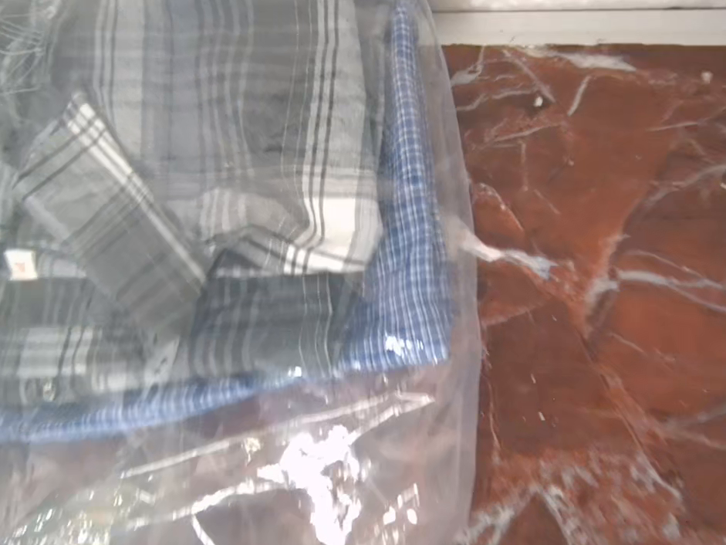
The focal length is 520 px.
Can you estimate how far the spot at pixel [602, 201] is from the spot at pixel [460, 458]? I need it in mm. about 140 millimeters
Can you estimate how far the spot at pixel [381, 206] is from the spot at pixel [680, 154]? I need it in mm. about 152 millimeters
Can you estimate how far the spot at pixel [671, 330] is from the spot at pixel [304, 279]? I need it in mm. about 175 millimeters
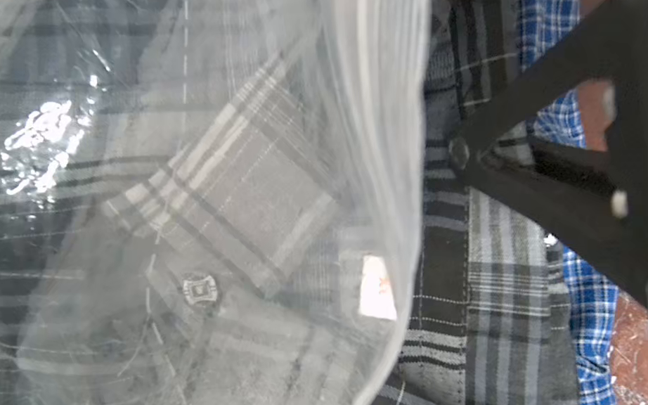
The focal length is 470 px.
Can you estimate how far the spot at pixel [481, 188] is from the spot at pixel [43, 35]? I need it in mm. about 170 millimeters
Can you estimate how far the spot at pixel [393, 387] is from the spot at pixel [256, 184]? I need it in mm. about 90 millimeters
Can you estimate how far the spot at pixel [481, 235] is from the spot at pixel [561, 365]? I need it in mm. about 56 millimeters
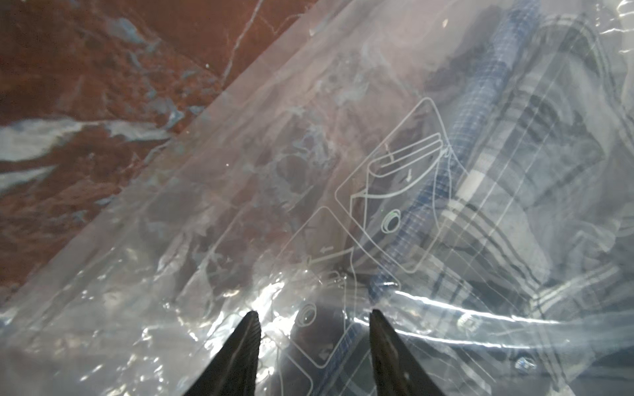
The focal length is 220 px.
Can you estimate how far the spot at pixel [127, 63] is from the spot at pixel [360, 174]? I need it in mm. about 110 millimeters
Can you estimate how far the spot at pixel [180, 307] is from the spot at pixel [349, 173]? I need it in mm. about 101 millimeters
Can you estimate how far the spot at pixel [181, 285] is from the spot at pixel [390, 154]? I need it in mm. about 125 millimeters
